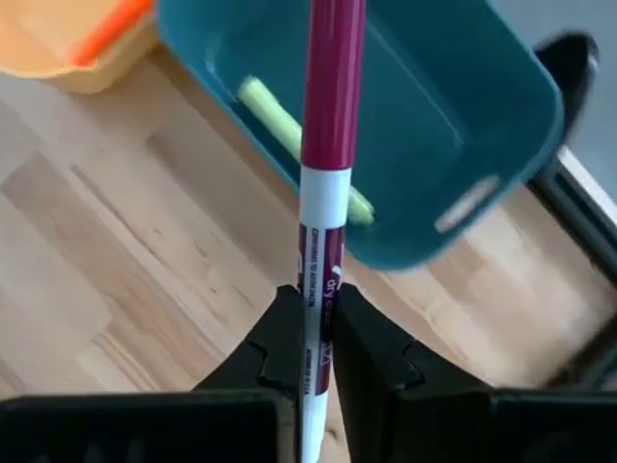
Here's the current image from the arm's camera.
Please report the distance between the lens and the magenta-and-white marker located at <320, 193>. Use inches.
3.6 inches

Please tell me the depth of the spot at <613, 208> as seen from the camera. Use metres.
0.311 metres

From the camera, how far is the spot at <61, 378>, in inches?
10.8 inches

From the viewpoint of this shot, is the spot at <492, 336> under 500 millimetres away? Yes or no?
yes

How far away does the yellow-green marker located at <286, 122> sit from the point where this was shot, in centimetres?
27.6 centimetres

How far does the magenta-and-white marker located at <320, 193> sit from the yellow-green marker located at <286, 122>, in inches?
7.7 inches

